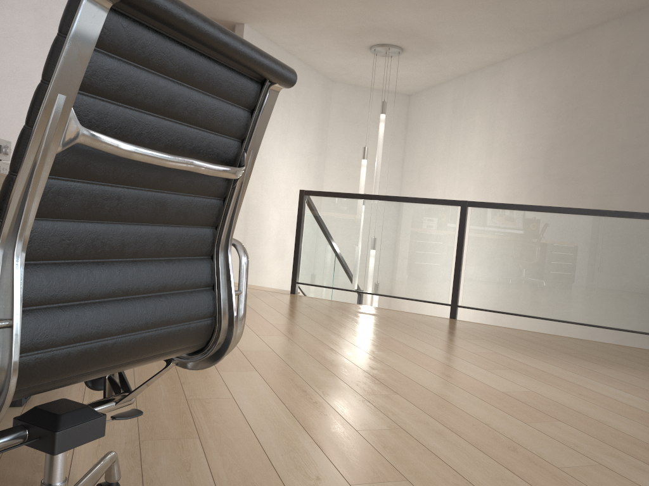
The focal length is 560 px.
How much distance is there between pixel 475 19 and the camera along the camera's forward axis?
5.16 m

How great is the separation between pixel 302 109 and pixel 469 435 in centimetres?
575

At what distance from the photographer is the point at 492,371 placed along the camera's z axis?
9.89 feet

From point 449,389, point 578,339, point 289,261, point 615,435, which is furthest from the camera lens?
point 289,261

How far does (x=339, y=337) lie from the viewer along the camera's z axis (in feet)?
11.6

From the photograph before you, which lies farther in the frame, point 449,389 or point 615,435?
point 449,389

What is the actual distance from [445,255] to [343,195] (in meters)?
1.09

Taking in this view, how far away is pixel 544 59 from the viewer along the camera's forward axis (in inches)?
223

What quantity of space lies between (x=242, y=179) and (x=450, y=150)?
21.1ft

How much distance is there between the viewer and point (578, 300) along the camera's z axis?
435cm

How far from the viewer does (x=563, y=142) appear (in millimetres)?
5340

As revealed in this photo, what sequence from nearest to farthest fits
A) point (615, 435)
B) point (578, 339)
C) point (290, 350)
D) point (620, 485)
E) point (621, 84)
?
1. point (620, 485)
2. point (615, 435)
3. point (290, 350)
4. point (578, 339)
5. point (621, 84)

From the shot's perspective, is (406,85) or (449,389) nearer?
(449,389)

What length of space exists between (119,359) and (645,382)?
307 cm

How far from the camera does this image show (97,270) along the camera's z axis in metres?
0.83

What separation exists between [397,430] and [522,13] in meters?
4.25

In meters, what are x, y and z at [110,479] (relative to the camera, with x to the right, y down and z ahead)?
(-0.49, 0.55, 1.30)

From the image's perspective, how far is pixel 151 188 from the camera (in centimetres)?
89

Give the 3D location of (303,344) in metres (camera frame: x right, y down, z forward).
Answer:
(-0.12, 0.59, 3.24)

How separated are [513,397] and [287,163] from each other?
4.90 m

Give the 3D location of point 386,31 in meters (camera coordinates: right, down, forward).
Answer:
(0.63, -2.15, 5.69)

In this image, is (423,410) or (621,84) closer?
(423,410)

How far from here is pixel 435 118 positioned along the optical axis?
7.59 meters
